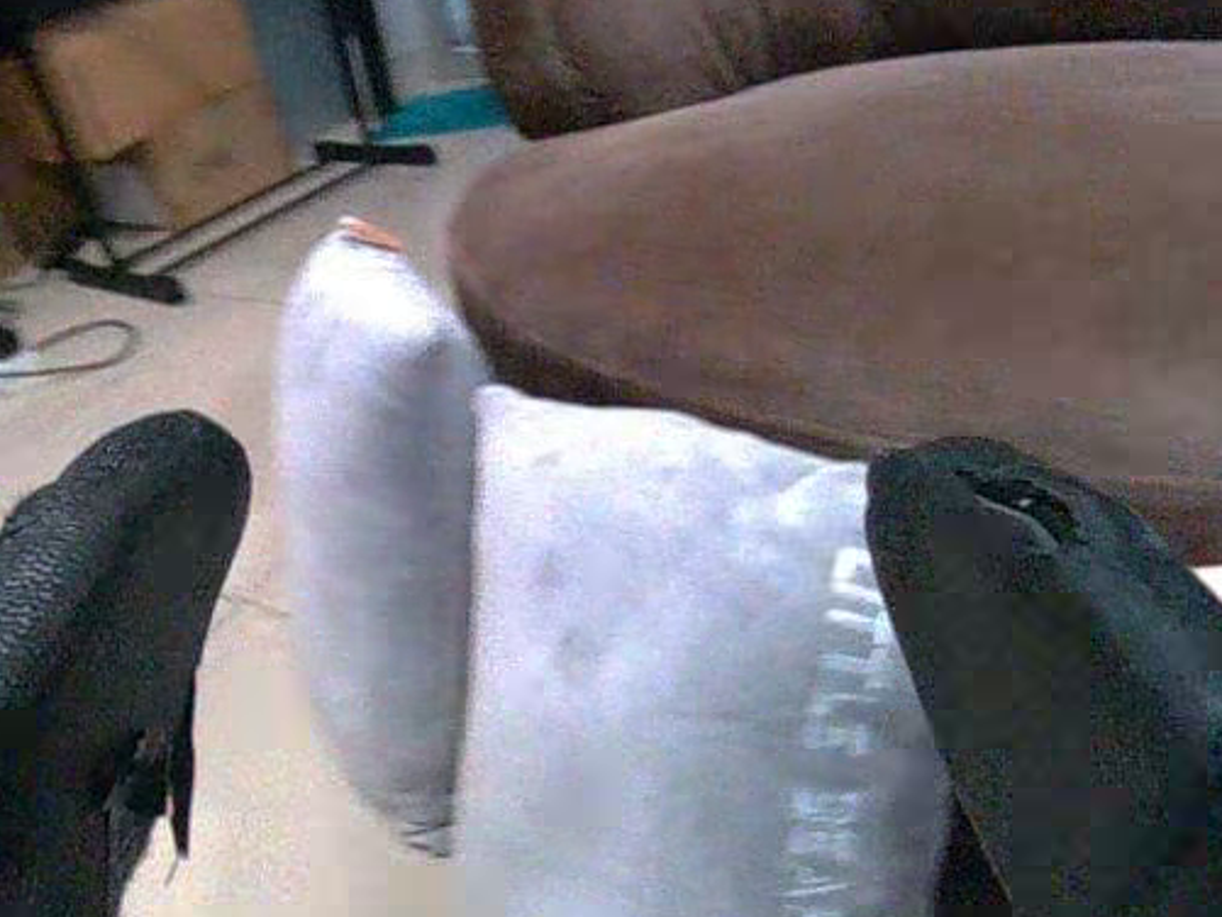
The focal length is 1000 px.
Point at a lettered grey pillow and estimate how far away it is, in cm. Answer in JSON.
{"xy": [381, 367], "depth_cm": 57.1}
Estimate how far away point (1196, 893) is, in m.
0.062
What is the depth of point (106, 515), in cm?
7.4
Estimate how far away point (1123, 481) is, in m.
0.386
